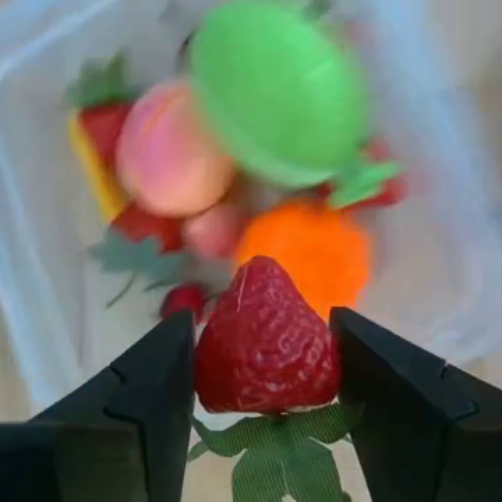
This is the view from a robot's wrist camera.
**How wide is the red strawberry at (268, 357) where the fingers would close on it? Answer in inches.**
approximately 1.1 inches

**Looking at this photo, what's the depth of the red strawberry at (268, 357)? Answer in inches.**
approximately 3.5 inches

